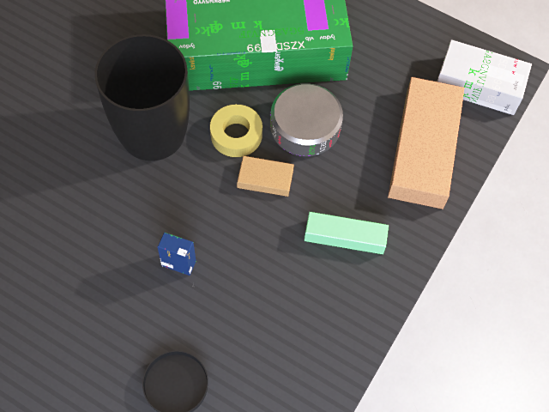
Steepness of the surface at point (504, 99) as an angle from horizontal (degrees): 90°
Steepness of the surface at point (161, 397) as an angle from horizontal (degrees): 0°
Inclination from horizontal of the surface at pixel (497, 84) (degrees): 0°
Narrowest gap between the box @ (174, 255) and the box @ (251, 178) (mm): 103 millimetres
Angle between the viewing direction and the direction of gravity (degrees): 26°
